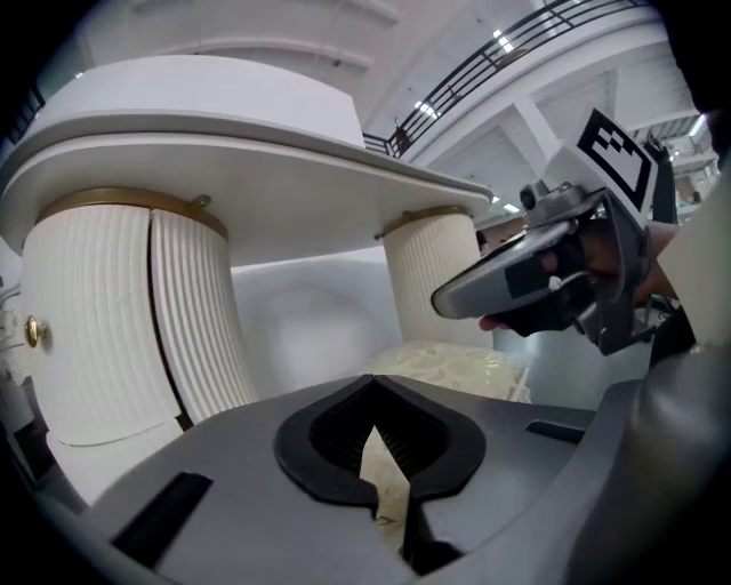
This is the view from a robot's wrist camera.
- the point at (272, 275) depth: 64.9 centimeters
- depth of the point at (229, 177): 15.9 centimeters
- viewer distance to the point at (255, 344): 63.7 centimeters
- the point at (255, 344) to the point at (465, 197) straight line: 89.5 centimeters
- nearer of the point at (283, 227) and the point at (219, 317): the point at (219, 317)
